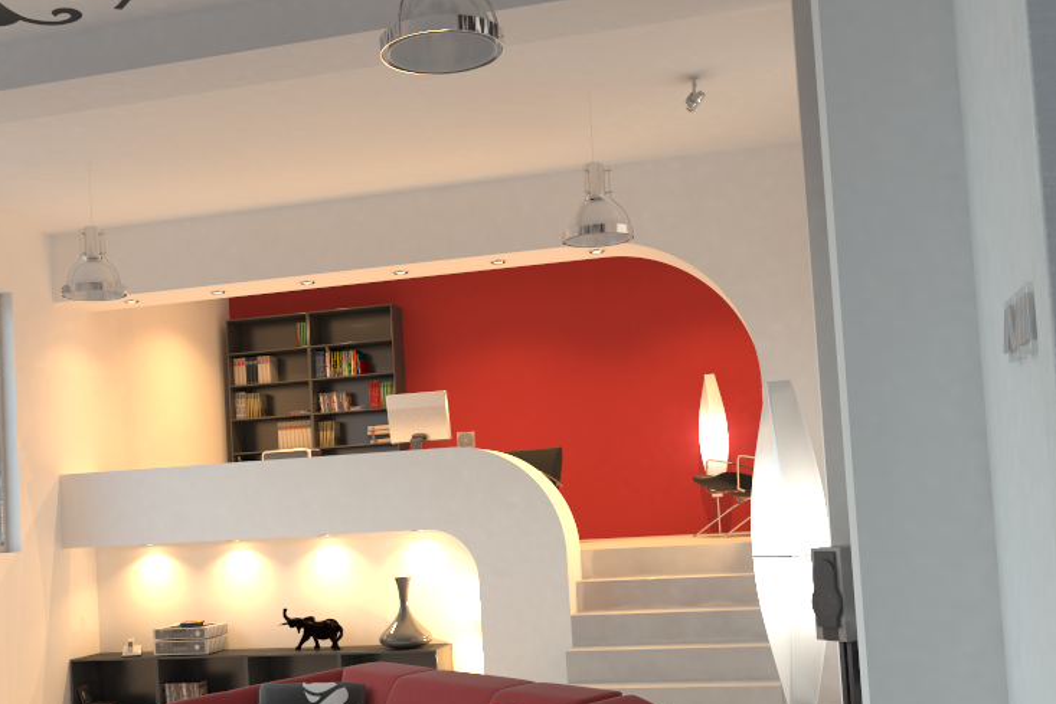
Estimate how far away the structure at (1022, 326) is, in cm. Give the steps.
Edge pixels: (1021, 286), (1020, 358)
Real size ≈ 8.8 cm
Size in pixels = √((1021 − 1020)² + (358 − 286)²) = 72 px
Focal length ≈ 1280 px
Depth = focal length × real size / size in pixels = 1280 × 8.8 / 72 = 156.4 cm
